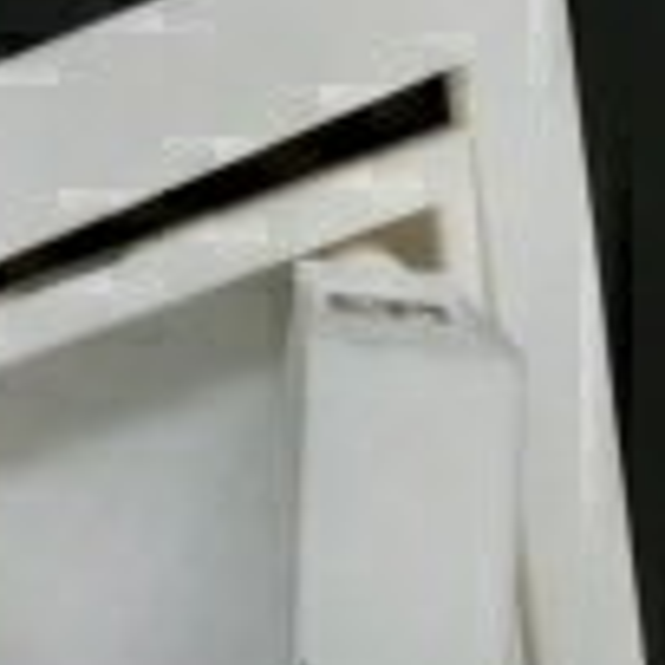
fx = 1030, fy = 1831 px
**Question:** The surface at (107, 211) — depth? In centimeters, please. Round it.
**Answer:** It's roughly 20 cm from the lens.

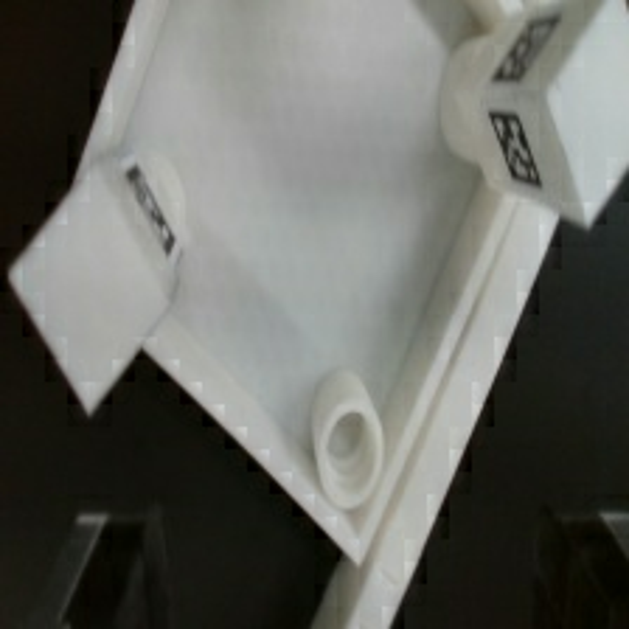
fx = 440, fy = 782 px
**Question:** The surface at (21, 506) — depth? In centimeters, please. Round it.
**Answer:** It's roughly 22 cm from the lens.

